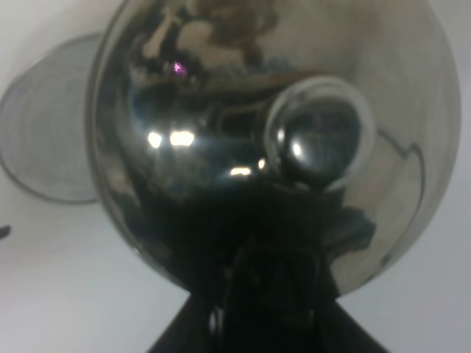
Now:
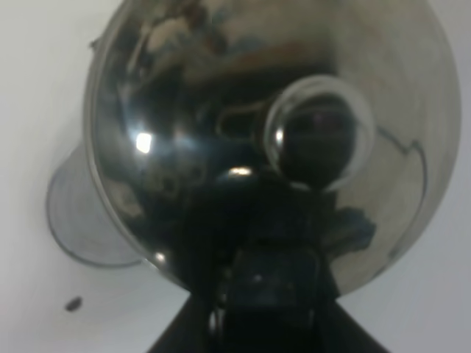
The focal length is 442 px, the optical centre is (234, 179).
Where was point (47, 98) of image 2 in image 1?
out of view
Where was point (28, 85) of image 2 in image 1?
out of view
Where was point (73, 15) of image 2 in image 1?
out of view
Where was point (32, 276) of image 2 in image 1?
out of view
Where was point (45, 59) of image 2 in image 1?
out of view
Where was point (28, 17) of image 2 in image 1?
out of view
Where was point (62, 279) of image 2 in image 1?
out of view
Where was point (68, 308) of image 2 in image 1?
out of view
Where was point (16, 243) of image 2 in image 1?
out of view
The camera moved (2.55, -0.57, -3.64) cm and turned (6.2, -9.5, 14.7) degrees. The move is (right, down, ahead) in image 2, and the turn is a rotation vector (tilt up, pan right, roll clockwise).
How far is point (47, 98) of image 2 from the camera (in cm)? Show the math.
Match in image 1: out of view, so can't triangulate
Depth by eye ~ 20.0 cm
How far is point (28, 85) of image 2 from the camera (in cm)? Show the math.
Match in image 1: out of view, so can't triangulate
Depth by eye ~ 19.3 cm
